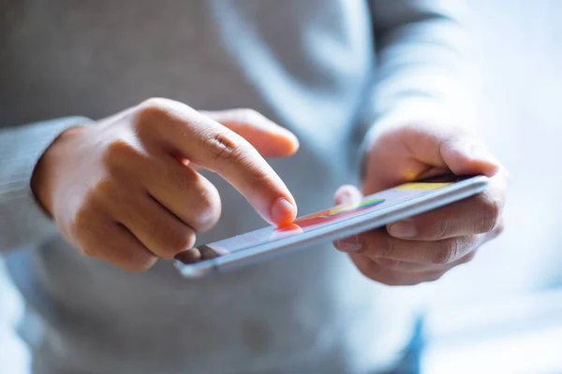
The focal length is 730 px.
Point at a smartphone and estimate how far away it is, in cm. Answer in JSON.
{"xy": [329, 223], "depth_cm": 34.9}
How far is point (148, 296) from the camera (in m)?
0.503
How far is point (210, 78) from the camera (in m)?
0.485
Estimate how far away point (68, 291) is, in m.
0.511
